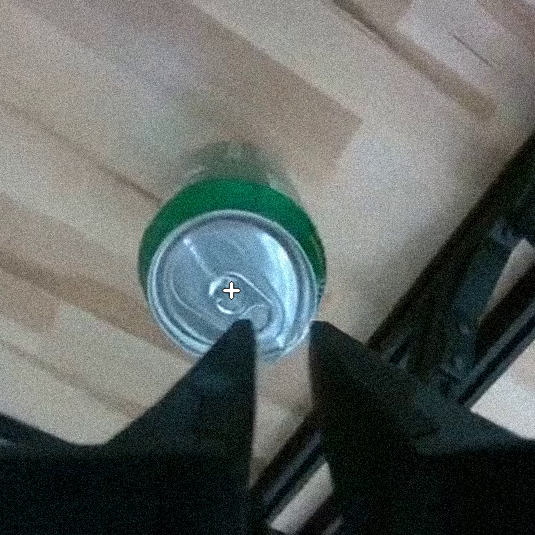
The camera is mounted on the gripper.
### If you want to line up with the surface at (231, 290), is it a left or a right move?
left

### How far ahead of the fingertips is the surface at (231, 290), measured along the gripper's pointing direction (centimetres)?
4.2

